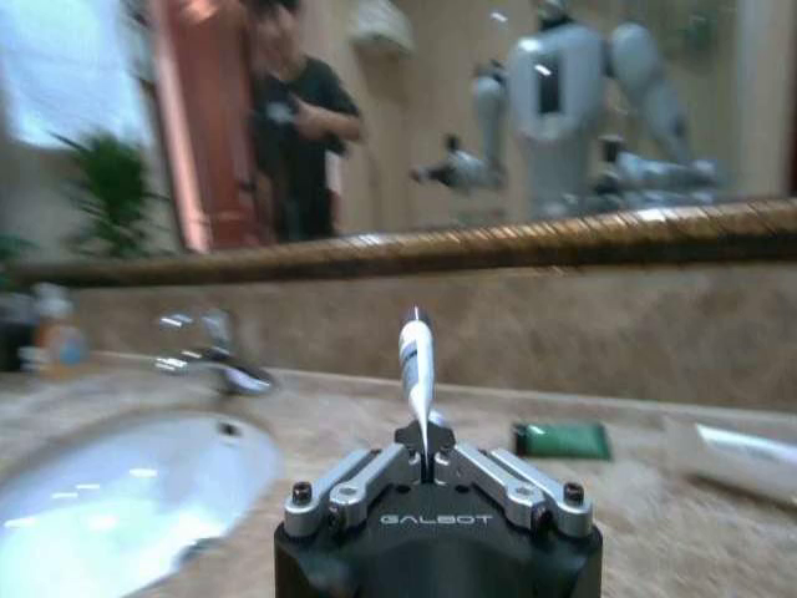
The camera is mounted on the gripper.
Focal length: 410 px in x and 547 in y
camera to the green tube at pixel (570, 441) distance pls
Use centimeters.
about 43.3 cm
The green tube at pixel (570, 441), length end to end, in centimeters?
about 9.7 cm
